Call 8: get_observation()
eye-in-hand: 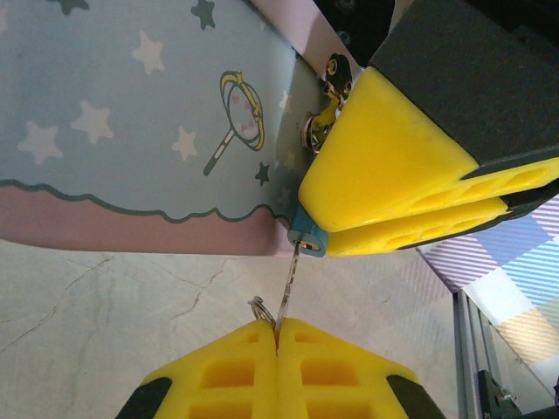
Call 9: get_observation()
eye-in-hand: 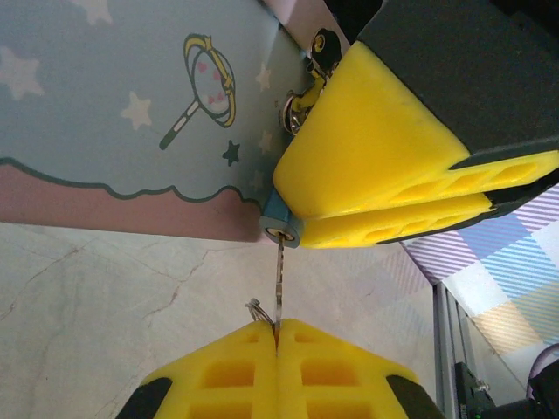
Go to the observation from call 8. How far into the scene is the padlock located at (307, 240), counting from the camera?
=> 9.7 cm
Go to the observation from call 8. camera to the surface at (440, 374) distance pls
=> 35.3 cm
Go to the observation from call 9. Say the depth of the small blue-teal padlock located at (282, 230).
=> 9.1 cm
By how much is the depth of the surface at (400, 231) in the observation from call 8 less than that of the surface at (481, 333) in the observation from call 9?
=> 53.1 cm
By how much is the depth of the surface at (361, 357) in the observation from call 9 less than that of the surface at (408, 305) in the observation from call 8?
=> 33.8 cm
